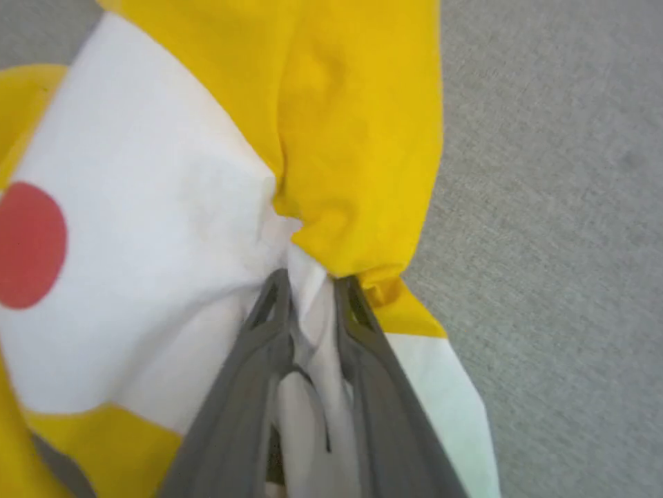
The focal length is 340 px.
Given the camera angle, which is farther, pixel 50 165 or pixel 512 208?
pixel 512 208

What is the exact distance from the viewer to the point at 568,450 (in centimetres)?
10.1

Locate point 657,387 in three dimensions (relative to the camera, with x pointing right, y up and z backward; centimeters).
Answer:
(10.0, -4.3, -11.0)

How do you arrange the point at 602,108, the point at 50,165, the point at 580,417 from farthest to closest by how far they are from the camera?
the point at 602,108, the point at 580,417, the point at 50,165

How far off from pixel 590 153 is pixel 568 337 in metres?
0.061

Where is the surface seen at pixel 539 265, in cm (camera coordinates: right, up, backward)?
(6.2, -0.5, -10.8)

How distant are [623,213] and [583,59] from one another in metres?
0.057

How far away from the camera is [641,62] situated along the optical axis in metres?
0.133

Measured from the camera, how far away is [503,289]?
0.342 ft

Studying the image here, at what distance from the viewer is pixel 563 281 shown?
10.9 centimetres

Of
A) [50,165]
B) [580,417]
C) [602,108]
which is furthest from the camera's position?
[602,108]

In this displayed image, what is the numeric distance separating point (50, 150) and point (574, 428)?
15.3 cm

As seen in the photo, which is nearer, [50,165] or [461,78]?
[50,165]

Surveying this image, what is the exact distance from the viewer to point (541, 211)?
111 mm

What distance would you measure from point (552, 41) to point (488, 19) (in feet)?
0.082

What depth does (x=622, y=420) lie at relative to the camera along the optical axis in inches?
4.16

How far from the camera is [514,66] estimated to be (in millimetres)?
119

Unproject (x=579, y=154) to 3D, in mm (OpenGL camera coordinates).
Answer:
(81, 31, -118)

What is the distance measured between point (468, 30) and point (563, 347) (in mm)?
106

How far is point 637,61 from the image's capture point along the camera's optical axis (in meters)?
0.133

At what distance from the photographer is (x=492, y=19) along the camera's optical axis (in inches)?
4.78

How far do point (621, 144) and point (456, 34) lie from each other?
6.8cm

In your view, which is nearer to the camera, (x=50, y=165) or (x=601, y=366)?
(x=50, y=165)
